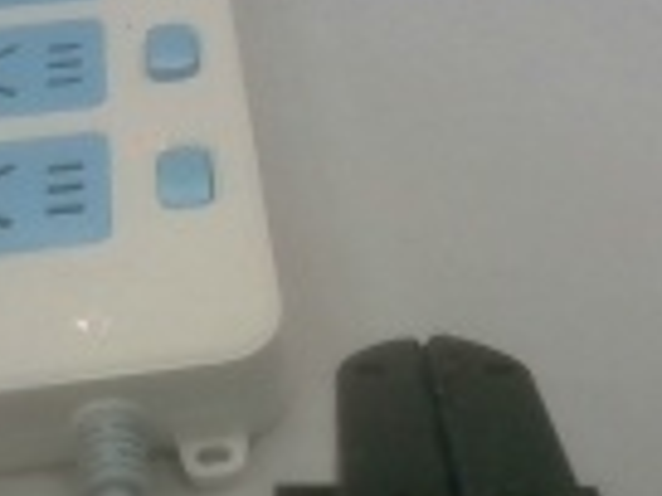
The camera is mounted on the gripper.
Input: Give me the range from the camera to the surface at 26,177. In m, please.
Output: Approximately 0.226m
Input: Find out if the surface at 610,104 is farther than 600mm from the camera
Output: No
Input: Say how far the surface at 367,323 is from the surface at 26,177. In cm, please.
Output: Approximately 8.0cm
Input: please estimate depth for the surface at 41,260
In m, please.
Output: Approximately 0.211m
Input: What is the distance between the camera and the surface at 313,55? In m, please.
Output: Approximately 0.301m
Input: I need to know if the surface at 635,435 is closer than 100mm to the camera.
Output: No
